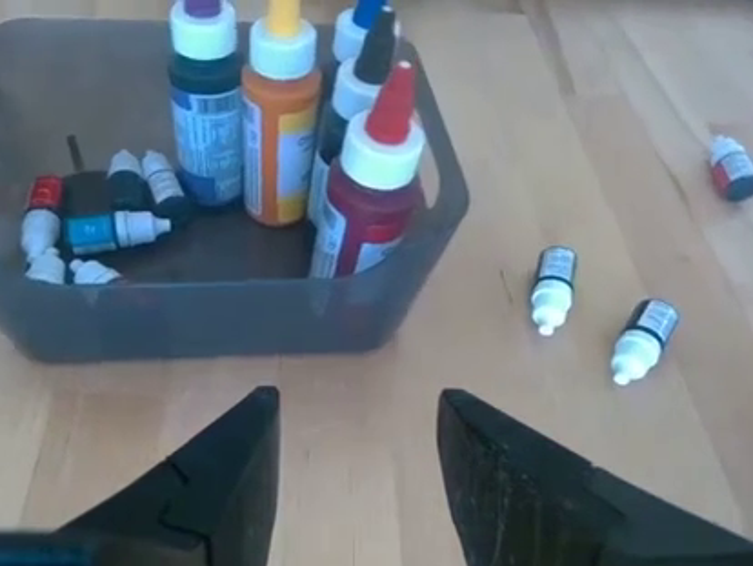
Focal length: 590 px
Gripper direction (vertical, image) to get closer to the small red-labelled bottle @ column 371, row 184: up.
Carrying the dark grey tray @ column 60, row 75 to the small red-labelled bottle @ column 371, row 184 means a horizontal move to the right in the frame.
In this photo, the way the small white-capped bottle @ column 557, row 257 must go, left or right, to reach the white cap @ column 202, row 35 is left.
